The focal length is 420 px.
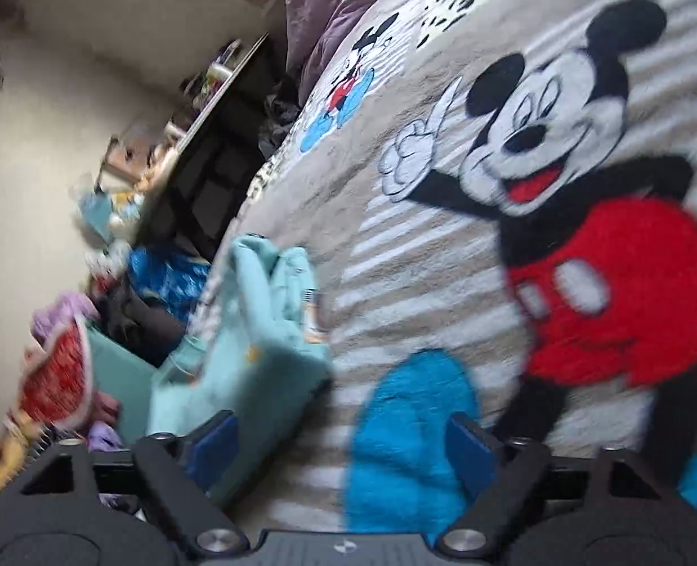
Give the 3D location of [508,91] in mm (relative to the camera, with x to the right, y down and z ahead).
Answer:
(100, -122, 233)

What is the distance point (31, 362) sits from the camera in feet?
2.700

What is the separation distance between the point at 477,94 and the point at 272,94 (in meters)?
1.447

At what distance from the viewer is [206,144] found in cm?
188.3

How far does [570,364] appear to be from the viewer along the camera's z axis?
12.1 cm

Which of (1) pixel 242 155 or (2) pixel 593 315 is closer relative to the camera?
(2) pixel 593 315

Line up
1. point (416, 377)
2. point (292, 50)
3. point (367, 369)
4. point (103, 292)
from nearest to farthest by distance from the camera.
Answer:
1. point (416, 377)
2. point (367, 369)
3. point (103, 292)
4. point (292, 50)

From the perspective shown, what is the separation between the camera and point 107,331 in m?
1.047

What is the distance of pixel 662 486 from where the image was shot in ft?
0.192

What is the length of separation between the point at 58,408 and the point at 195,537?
1.007m

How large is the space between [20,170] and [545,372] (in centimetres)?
196.1

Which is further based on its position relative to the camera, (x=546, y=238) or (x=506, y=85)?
(x=506, y=85)

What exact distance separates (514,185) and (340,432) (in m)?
0.148

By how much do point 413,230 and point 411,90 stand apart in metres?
0.198

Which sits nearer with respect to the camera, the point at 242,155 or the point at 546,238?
the point at 546,238

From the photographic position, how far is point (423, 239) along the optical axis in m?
0.230

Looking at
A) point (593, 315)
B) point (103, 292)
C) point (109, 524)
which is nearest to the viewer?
point (109, 524)

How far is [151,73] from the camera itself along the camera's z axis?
174.4 cm

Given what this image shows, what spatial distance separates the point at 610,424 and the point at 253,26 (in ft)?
5.984

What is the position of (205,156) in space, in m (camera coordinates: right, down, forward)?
(-0.683, -0.621, 1.880)

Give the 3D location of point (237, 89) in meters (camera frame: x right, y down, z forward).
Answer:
(-0.464, -0.832, 1.610)

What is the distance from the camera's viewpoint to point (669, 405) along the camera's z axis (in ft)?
0.283

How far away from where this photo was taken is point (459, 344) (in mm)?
167
